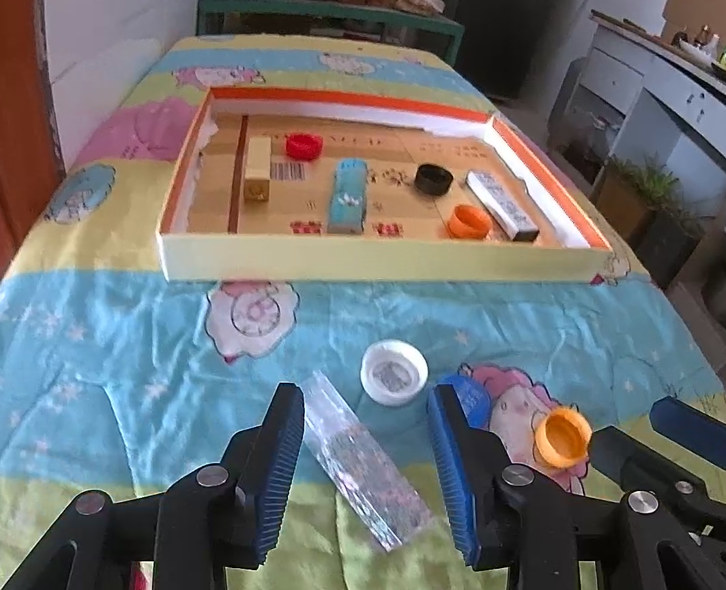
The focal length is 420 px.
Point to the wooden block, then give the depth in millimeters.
(258, 170), 274 millimetres
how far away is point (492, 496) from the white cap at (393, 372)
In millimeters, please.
Approx. 124 millimetres.
